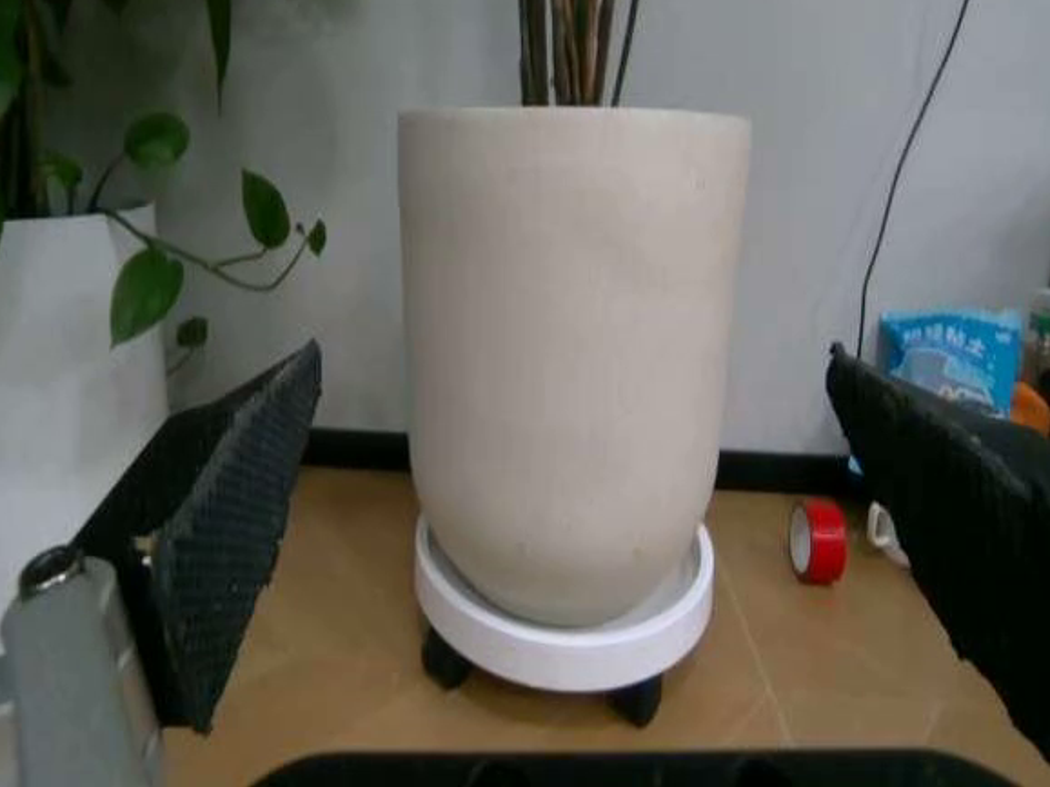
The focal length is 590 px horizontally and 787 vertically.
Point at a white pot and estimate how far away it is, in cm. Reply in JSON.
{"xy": [571, 235], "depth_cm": 53.8}
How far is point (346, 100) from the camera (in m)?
1.054
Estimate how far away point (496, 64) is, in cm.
103.6
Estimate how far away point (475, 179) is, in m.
0.557
